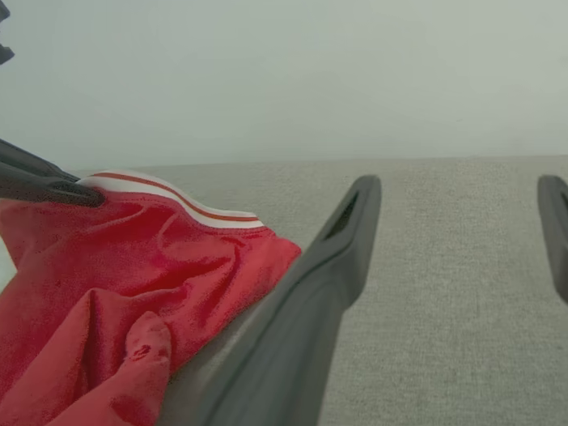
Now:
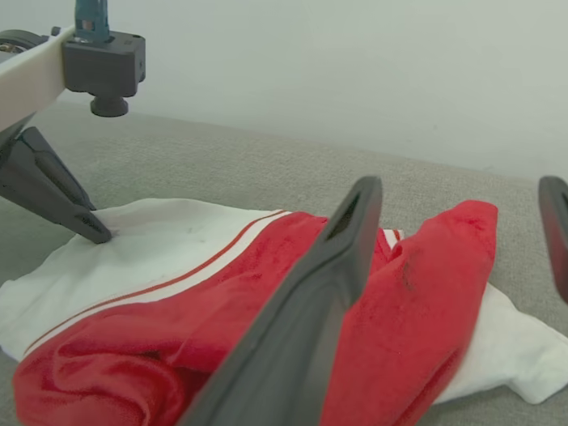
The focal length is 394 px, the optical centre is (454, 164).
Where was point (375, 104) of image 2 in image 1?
[356, 117]
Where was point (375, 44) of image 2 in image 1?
[346, 62]
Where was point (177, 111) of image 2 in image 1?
[172, 160]
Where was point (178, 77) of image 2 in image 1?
[167, 128]
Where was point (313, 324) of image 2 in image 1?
on the gripper
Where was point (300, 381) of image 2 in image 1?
on the gripper
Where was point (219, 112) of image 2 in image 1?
[212, 154]
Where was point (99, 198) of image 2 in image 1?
hidden
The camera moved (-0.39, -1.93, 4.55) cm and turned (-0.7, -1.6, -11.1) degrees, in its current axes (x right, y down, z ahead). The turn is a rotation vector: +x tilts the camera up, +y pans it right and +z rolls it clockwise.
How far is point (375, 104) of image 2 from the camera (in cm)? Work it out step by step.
In image 1: (356, 117)
Lens distortion: small
Without the rotation = (356, 117) rotated by (0.7, 1.6, 11.1) degrees = (379, 96)
Shift in y = 96 - 104 = -8 px, too small to triangulate
Depth ≈ 58.5 cm
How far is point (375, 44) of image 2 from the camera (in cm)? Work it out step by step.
In image 1: (346, 62)
Lens distortion: small
Without the rotation = (346, 62) rotated by (0.7, 1.6, 11.1) degrees = (379, 40)
Shift in x = 379 - 375 = 4 px, too small to triangulate
Depth ≈ 54.5 cm
